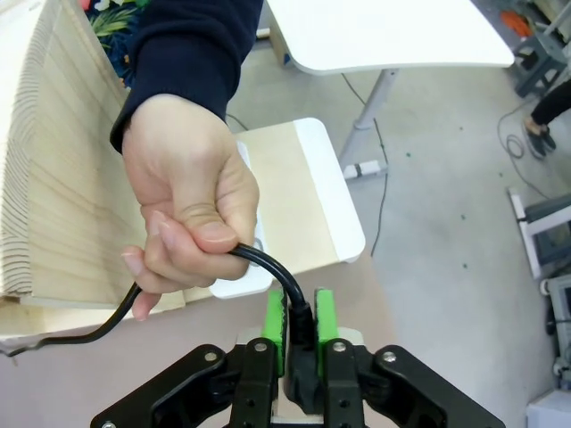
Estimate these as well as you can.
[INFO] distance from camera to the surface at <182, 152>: 15.8 centimetres
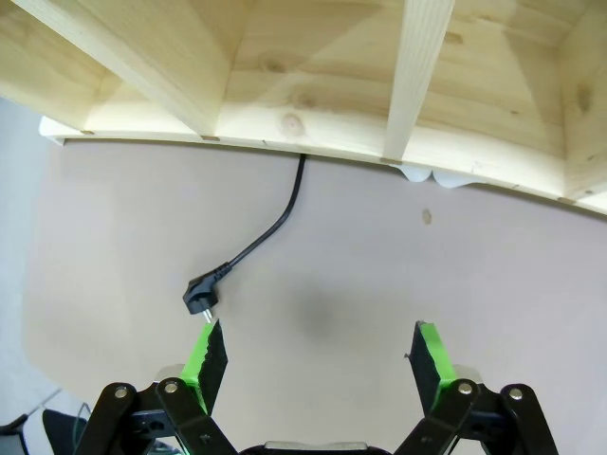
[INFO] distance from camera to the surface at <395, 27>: 30.5 centimetres
